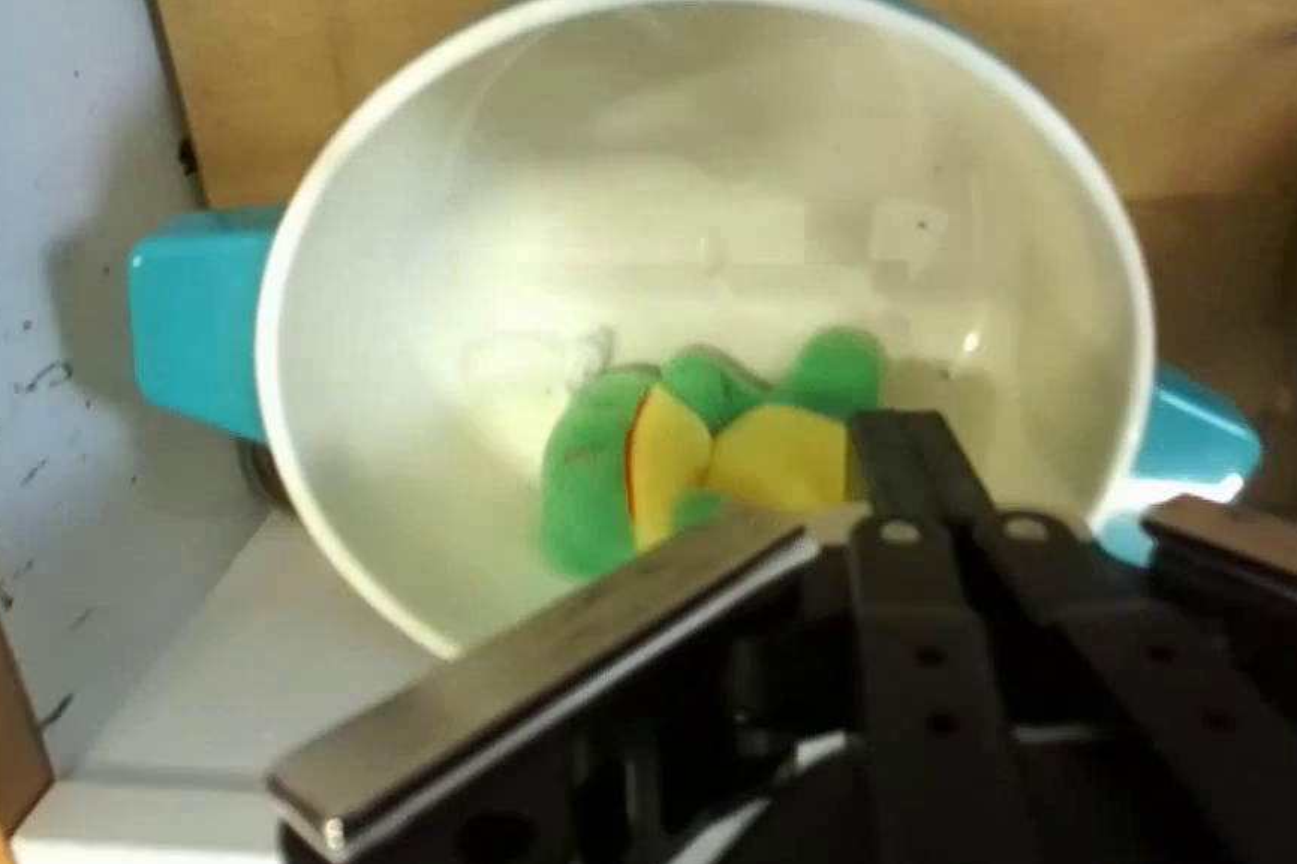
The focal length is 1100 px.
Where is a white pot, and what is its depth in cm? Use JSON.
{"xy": [688, 177], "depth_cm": 19.3}
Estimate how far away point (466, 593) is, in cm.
17.8
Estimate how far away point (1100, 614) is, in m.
0.104
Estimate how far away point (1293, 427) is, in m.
0.210
